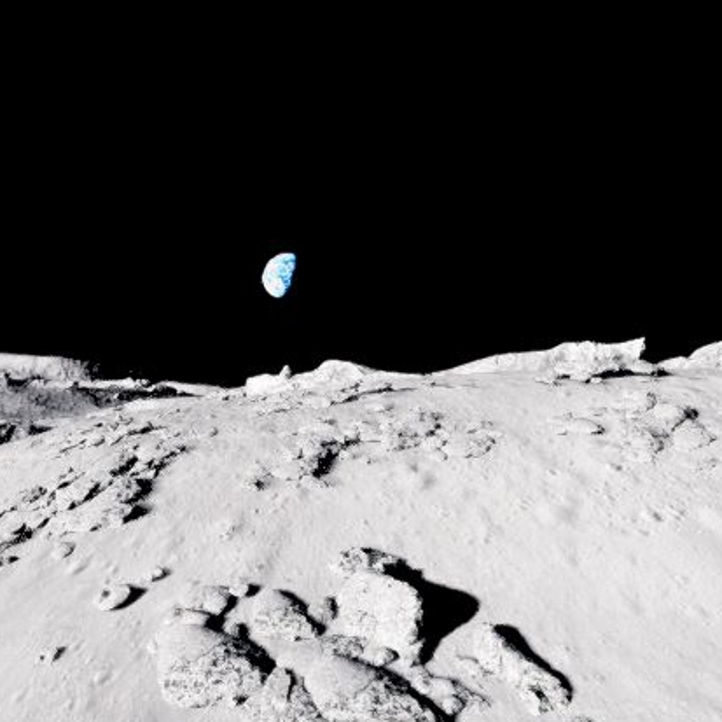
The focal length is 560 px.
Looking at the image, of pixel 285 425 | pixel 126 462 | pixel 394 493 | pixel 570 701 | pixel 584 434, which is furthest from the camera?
pixel 285 425

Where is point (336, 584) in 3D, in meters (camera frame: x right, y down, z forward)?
(-0.71, 6.04, 15.05)

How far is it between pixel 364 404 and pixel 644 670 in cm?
1773

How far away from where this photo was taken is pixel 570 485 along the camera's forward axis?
18951mm

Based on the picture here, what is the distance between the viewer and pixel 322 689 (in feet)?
37.5

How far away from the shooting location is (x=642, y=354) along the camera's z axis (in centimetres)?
3700

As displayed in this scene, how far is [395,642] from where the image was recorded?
41.7ft

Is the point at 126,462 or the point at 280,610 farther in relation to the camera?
the point at 126,462

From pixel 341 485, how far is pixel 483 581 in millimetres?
6702

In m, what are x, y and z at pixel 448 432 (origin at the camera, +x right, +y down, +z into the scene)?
(3.48, 2.99, 23.13)

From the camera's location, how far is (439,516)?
17803 millimetres

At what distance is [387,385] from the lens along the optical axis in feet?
101

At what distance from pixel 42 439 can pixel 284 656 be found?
26.7 meters

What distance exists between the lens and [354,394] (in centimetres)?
3063

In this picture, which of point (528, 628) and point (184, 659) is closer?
point (184, 659)

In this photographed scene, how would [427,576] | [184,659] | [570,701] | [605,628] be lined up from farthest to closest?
[427,576] > [605,628] > [184,659] > [570,701]

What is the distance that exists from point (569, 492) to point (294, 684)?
10847 millimetres

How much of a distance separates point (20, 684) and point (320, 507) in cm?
934

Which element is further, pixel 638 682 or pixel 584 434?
pixel 584 434

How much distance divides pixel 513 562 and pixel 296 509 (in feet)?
22.8

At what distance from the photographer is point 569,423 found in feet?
73.5

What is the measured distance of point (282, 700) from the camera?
11.2 metres

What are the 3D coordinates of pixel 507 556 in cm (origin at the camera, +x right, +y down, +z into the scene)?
(399, 545, 1583)
